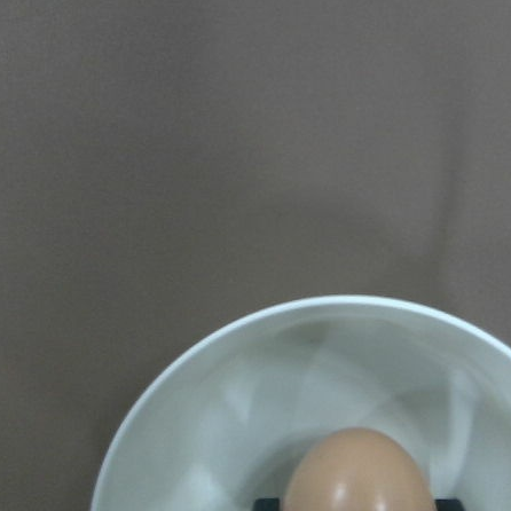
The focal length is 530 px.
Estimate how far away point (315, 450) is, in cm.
14.8
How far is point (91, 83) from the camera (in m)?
0.171
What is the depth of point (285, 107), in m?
0.168
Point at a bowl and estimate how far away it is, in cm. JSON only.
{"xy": [213, 439], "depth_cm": 16.5}
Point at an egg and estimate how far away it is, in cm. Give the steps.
Pixel: (356, 470)
Endpoints: (296, 469), (418, 469)
Apparent size = 418 − 296 = 122 px
Physical size ≈ 3.4 cm
Depth = focal length × physical size ÷ apparent size = 530 × 3.4 ÷ 122 = 14.8 cm
